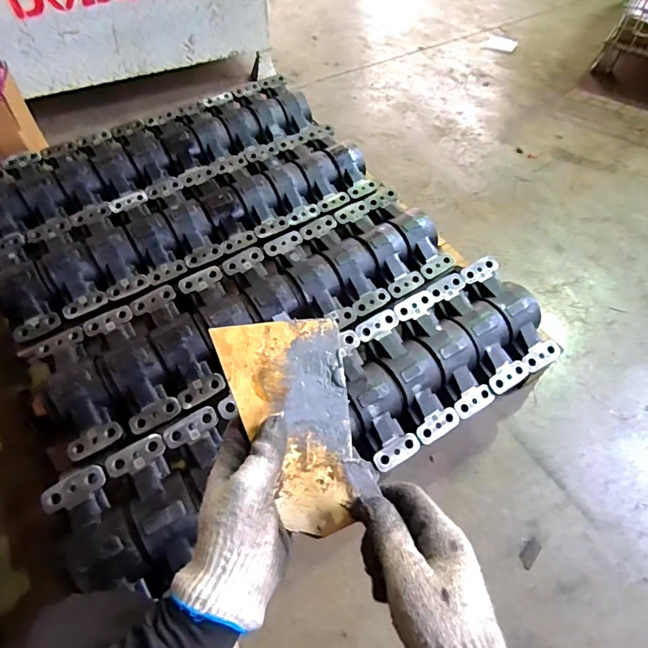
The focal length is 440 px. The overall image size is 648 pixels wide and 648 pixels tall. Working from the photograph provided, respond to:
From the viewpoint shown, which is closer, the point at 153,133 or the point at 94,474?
the point at 94,474

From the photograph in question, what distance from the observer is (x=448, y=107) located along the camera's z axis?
149.4cm

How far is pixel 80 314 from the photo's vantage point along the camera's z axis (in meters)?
0.862

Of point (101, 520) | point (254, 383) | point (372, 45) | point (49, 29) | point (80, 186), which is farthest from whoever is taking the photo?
point (372, 45)

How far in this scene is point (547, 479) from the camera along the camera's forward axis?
0.816 m

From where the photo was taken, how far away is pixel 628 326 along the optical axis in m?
1.001

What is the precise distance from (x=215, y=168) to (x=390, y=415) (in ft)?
2.332

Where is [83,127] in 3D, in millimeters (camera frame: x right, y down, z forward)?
(-821, -668, 1503)

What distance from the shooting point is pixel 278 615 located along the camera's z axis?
2.339 feet

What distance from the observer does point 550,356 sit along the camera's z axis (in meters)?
0.801

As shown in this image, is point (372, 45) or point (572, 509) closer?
point (572, 509)

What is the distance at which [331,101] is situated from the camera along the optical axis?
1.541 meters

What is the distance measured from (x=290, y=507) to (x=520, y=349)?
592 mm

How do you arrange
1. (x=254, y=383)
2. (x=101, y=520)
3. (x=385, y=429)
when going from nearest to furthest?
(x=254, y=383), (x=101, y=520), (x=385, y=429)

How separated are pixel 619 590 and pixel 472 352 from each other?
452mm

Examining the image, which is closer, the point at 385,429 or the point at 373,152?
the point at 385,429

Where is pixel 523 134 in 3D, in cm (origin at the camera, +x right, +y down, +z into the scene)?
(63.3, -60.1, 139.5)

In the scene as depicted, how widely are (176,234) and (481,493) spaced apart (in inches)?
31.17

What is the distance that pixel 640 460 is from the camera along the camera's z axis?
2.712 ft

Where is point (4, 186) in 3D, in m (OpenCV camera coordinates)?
(-0.742, -0.318, 1.022)

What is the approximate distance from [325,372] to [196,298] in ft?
1.639

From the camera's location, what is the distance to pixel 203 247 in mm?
950

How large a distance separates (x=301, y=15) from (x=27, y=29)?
1.109m
